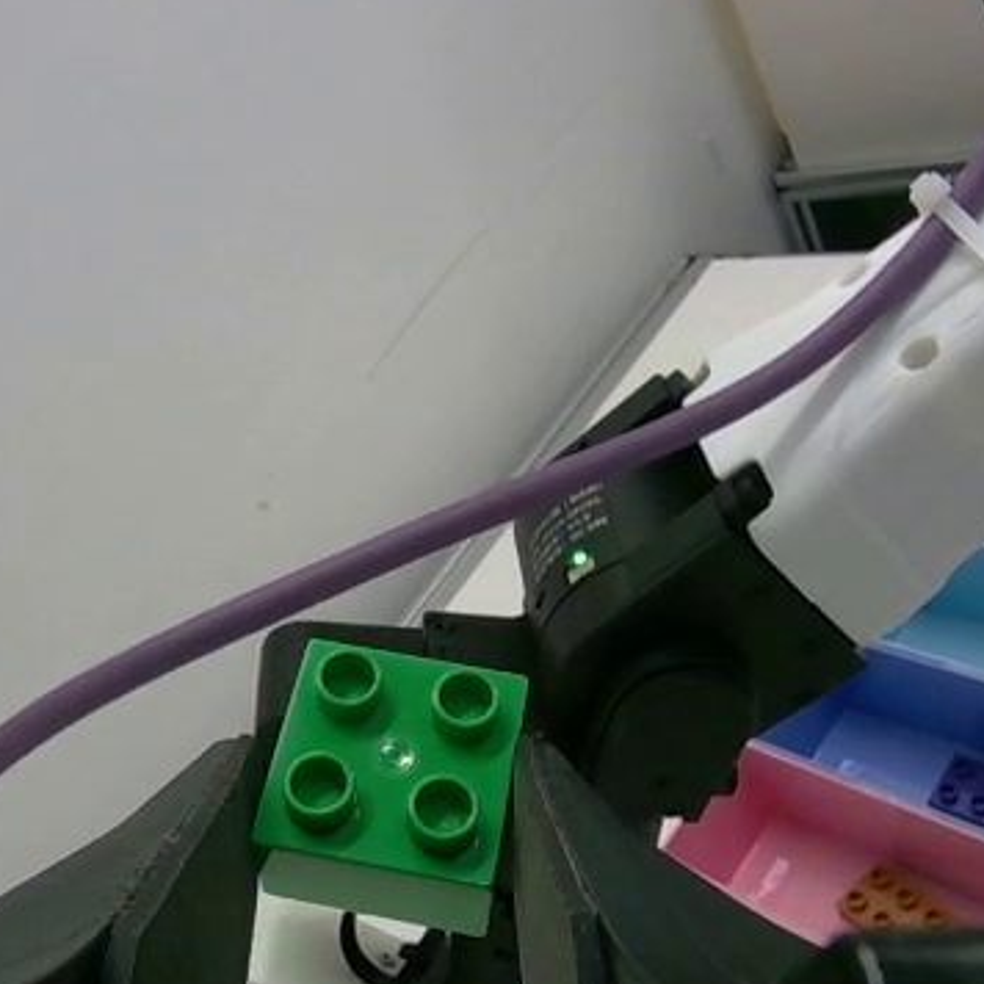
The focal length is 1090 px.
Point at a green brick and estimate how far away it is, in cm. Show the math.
Location: (382, 808)
Edge pixels: (365, 910), (410, 657)
Span in pixels = sqrt((410 - 365)^2 + (910 - 657)^2) = 257 px
Real span: about 3.4 cm
Depth = focal length * real span / span in pixels = 1090 * 3.4 / 257 = 14.4 cm
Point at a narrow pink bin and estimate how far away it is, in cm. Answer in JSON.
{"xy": [800, 833], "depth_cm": 56.8}
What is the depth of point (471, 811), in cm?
13.5
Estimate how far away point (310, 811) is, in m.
0.13
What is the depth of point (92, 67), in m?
0.66
